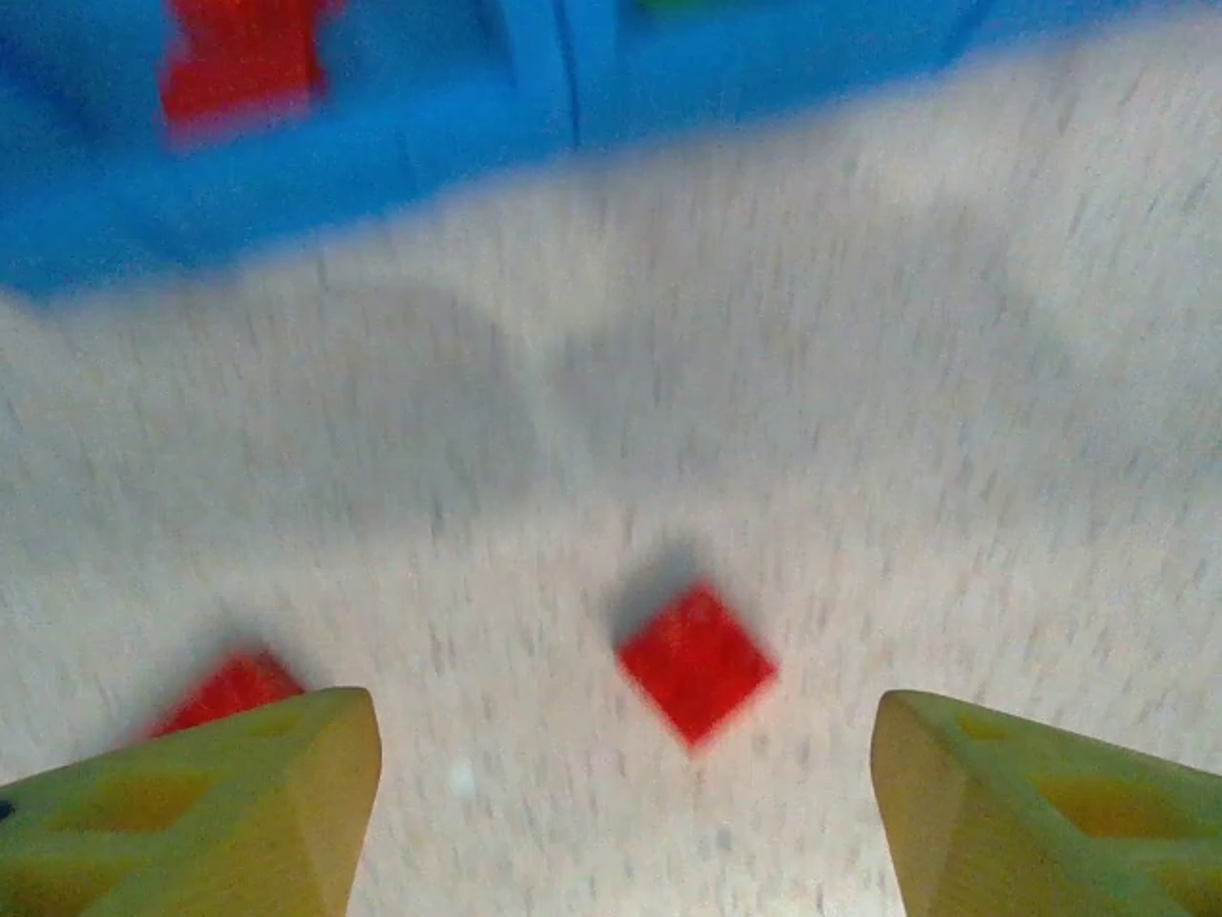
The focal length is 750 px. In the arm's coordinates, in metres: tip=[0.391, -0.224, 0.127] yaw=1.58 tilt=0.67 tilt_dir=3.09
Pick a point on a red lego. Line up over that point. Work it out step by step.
Red lego: at (697, 663)
Going straight down, the gripper lands at: (602, 662)
Gap right in the image ~ 0.024 m
Gap up in the image ~ 0.001 m
Image right, in the arm's axes = (cos(yaw), sin(yaw)) = (cos(1.58), sin(1.58)) = (-0.009, 1.000)
Image up, in the arm's axes = (-sin(yaw), cos(yaw)) = (-1.000, -0.009)
Move = gap right * image right + gap up * image up = 0.024 * (-0.009, 1.000) + 0.001 * (-1.000, -0.009) = (-0.001, 0.024) m
Goal = tip + move = (0.391, -0.224) + (-0.001, 0.024) = (0.390, -0.200) m
Distance to move = sqrt((-0.001)**2 + 0.024**2) = 0.024 m
Lined up already (within 0.02 m)? 0.024 >= 0.02, so no
